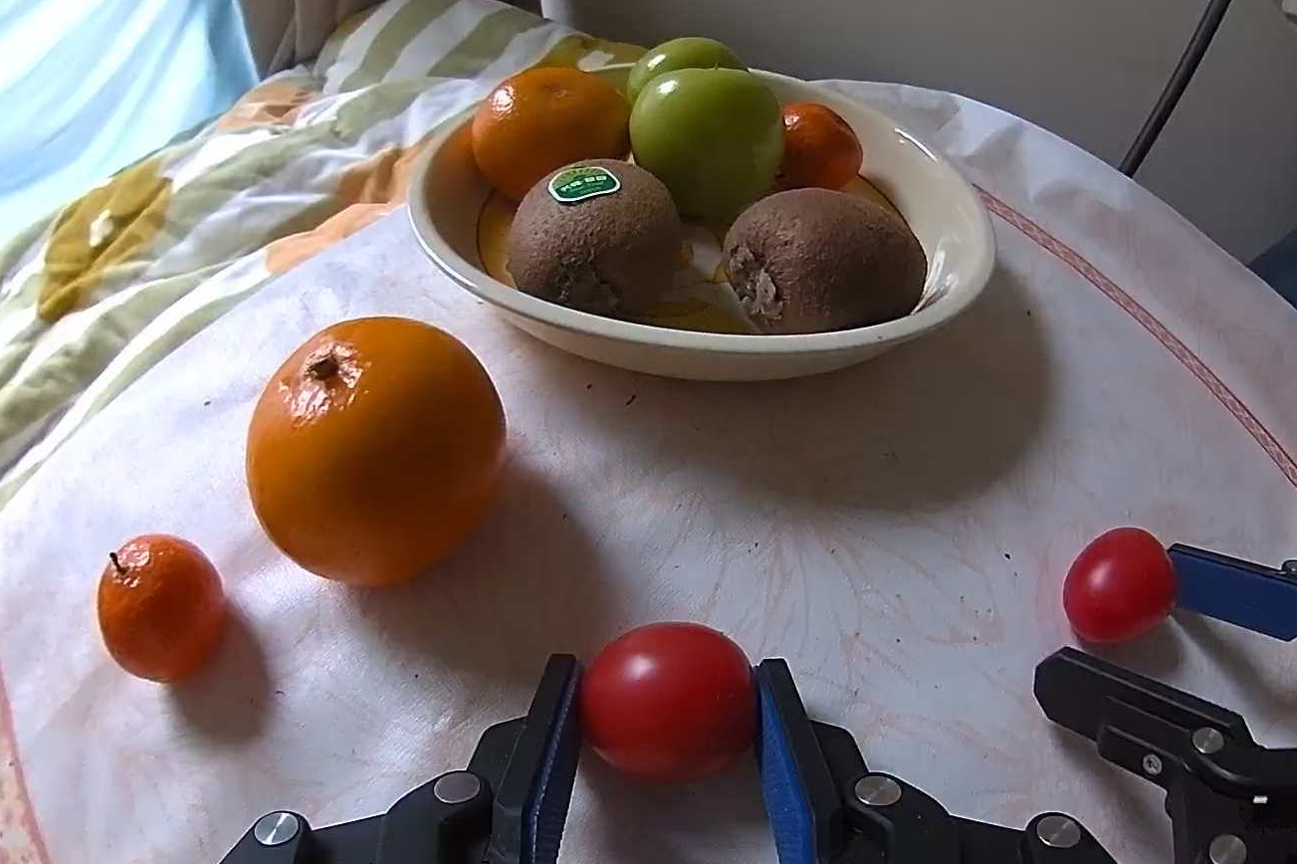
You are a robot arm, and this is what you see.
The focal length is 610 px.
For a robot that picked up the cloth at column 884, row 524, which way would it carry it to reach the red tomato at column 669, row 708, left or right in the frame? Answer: Left.
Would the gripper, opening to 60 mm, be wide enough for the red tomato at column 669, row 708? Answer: Yes.
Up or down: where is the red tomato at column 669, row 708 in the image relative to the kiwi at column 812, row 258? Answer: Down.
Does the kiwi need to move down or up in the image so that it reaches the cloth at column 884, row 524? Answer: Down.
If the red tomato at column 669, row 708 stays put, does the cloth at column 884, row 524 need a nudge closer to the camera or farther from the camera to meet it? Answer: Closer.
